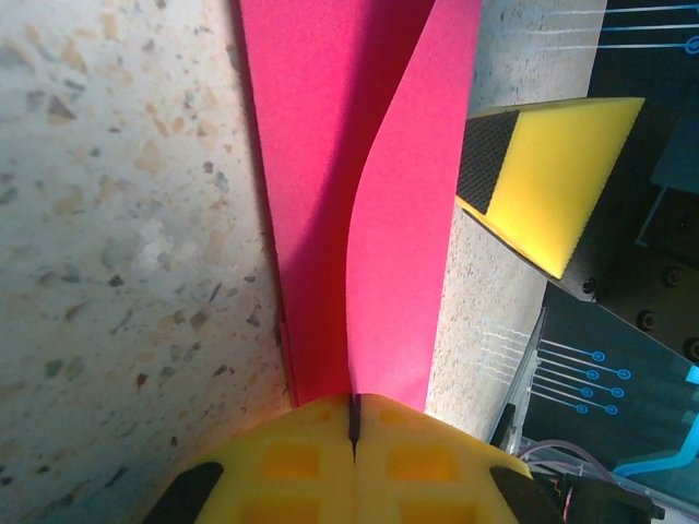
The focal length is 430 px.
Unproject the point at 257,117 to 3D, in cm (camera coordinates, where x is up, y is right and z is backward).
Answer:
(2.2, -1.4, -6.6)

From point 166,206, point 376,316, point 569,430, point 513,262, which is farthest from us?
point 569,430

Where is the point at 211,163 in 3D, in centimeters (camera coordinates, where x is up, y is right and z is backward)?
(1.4, -2.0, -6.2)

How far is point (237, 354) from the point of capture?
0.250ft

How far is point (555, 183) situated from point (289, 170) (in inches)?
3.45

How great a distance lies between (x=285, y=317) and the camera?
0.279 ft

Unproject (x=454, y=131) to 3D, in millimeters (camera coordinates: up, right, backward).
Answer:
(33, 27, -107)

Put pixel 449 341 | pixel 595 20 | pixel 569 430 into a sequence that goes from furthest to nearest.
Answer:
pixel 569 430, pixel 595 20, pixel 449 341

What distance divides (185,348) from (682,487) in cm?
88.8

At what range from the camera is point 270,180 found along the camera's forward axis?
2.80 inches

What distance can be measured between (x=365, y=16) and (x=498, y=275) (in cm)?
22.2

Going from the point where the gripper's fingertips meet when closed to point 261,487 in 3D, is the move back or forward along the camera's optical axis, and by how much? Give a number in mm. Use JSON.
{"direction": "back", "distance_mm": 35}

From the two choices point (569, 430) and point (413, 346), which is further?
point (569, 430)

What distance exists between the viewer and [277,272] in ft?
0.27

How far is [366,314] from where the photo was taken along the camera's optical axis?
10.6 centimetres

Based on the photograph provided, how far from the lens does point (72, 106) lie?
45 millimetres

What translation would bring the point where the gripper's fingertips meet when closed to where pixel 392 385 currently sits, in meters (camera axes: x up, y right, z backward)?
(-0.003, 0.012, -0.034)

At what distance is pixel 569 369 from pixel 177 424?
2.457ft

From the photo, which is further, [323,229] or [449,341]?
[449,341]

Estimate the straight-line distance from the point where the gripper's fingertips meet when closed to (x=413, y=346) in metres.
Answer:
0.04

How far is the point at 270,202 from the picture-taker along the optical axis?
73 mm

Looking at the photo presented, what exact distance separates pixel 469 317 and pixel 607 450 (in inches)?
26.51

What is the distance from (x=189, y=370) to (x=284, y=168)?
37 mm

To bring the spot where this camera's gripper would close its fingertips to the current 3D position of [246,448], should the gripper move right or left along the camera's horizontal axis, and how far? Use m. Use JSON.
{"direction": "left", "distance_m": 0.018}

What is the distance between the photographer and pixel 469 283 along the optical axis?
209mm

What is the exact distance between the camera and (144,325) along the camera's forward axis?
58 millimetres

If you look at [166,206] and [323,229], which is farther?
[323,229]
